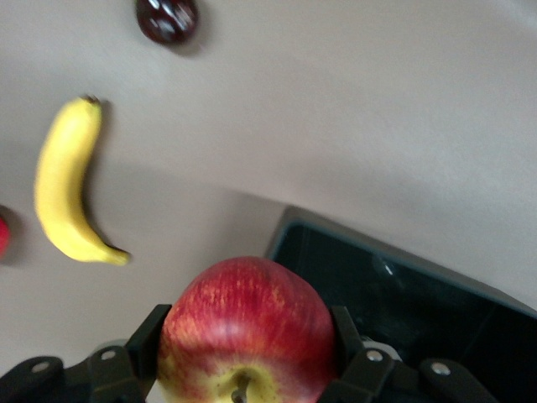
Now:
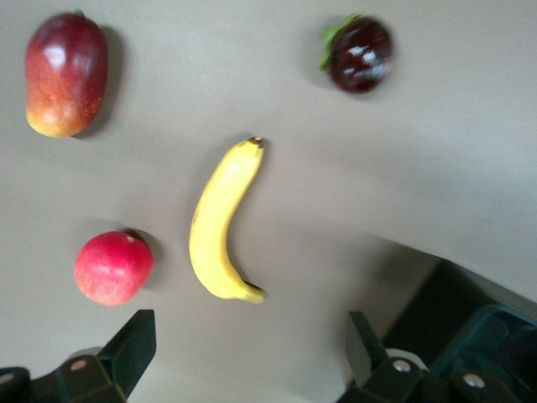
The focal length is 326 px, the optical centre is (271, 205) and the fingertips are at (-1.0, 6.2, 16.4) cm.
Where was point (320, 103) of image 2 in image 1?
[144, 58]
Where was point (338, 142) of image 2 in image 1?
[170, 96]
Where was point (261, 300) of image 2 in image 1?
[125, 262]
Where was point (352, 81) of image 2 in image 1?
[162, 33]
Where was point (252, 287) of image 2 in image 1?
[115, 250]
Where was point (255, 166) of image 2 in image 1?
[92, 124]
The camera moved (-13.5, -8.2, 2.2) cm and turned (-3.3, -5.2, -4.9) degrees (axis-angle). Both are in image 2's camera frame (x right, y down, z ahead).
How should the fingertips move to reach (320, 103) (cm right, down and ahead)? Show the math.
In image 1: (144, 58)
Lens distortion: small
With the camera's turn undone = (144, 58) rotated by (3.3, 5.2, 4.9) degrees = (188, 30)
Shift in x = 188 - 320 = -132 px
Pixels from centre = 188 - 271 = -83 px
Depth = (focal length · move right - pixels from centre · move ahead) / shift = (326 · (-13.5) - (-83) · 2.2) / (-132) = (-4401 - (-182.6)) / (-132) = -4218.4 / (-132) = 32.0 cm
Right of the camera = (x - centre x) · depth / focal length = (320 - 271) · 32.0 / 326 = 4.8 cm
Down from the camera = (y - centre y) · depth / focal length = (103 - 205) · 32.0 / 326 = -10.0 cm
From the fingertips = (right, down, depth) - fingertips = (4.8, -10.0, 32.0) - (-1.0, 6.2, 16.4) = (5.8, -16.2, 15.6) cm
Between the fingers? no
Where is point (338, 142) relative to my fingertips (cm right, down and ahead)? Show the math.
In image 1: (170, 96)
Lens distortion: small
With the camera's turn undone = (170, 96) rotated by (3.3, 5.2, 4.9) degrees = (210, 70)
Shift in x = 210 - 338 = -128 px
Pixels from centre = 210 - 271 = -61 px
Depth = (focal length · move right - pixels from centre · move ahead) / shift = (326 · (-13.5) - (-61) · 2.2) / (-128) = (-4401 - (-134.2)) / (-128) = -4266.8 / (-128) = 33.3 cm
Right of the camera = (x - centre x) · depth / focal length = (338 - 271) · 33.3 / 326 = 6.8 cm
Down from the camera = (y - centre y) · depth / focal length = (142 - 205) · 33.3 / 326 = -6.4 cm
From the fingertips = (right, down, depth) - fingertips = (6.8, -6.4, 33.3) - (-1.0, 6.2, 16.4) = (7.8, -12.6, 16.9) cm
Between the fingers? no
